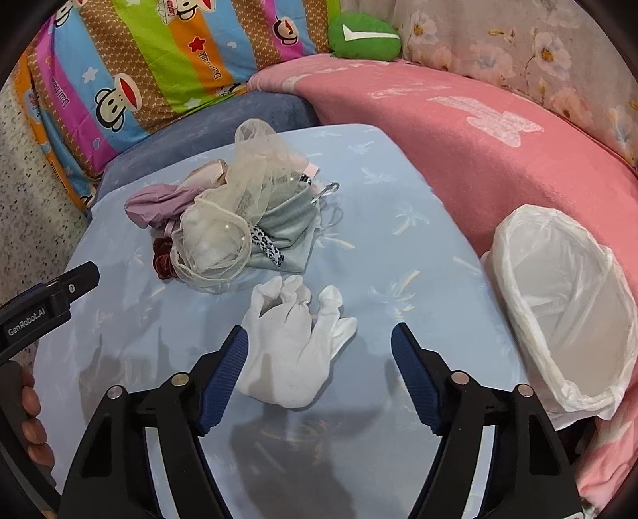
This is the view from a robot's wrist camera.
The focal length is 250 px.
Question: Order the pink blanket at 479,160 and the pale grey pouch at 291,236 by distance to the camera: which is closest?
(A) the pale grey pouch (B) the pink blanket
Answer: A

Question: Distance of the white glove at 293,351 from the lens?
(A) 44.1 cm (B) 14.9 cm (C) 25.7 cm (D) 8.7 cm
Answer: B

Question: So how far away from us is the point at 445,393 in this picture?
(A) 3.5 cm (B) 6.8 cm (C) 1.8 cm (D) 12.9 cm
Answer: B

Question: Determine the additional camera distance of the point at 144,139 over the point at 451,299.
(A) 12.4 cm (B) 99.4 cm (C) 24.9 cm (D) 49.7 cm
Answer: D

